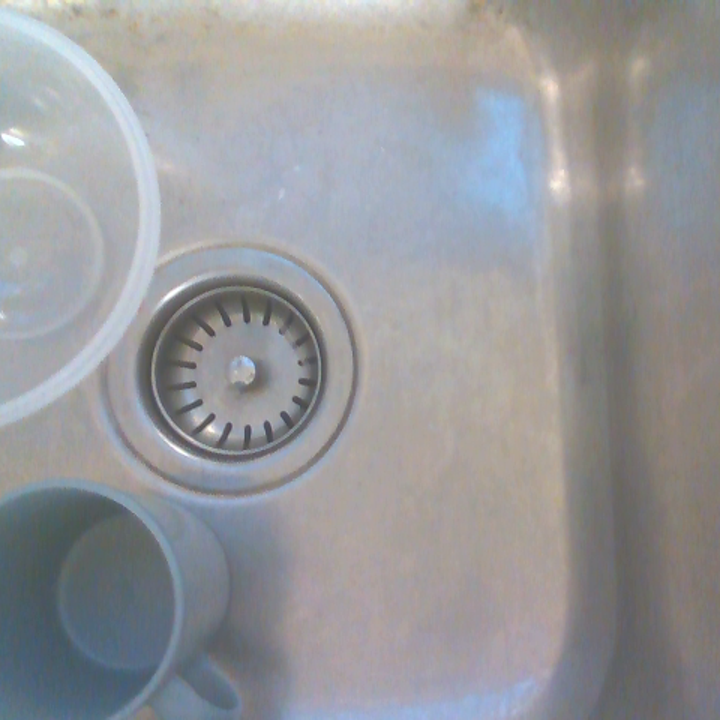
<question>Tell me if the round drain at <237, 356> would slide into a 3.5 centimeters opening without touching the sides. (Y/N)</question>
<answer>N</answer>
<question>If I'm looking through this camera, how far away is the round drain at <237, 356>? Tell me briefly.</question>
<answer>Relative to the camera, the round drain at <237, 356> sits at a depth of 0.409 meters.</answer>
